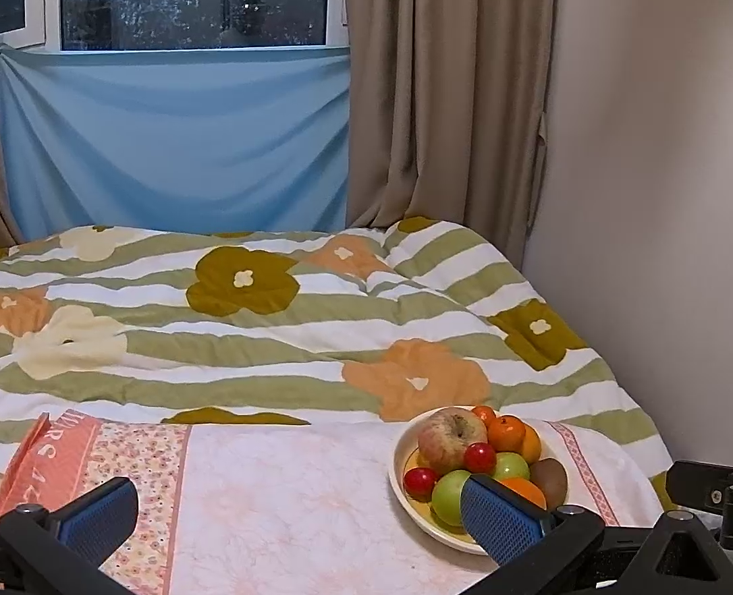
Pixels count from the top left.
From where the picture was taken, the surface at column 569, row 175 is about 1436 mm away.
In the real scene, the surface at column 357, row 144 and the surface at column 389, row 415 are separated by 896 mm, point to point.
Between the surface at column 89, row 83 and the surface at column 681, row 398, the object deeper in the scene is the surface at column 89, row 83.
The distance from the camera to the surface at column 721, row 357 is 894 mm.
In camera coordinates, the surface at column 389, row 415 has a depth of 854 mm.
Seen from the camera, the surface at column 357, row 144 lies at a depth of 1457 mm.
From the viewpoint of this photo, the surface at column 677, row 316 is 1033 mm away.
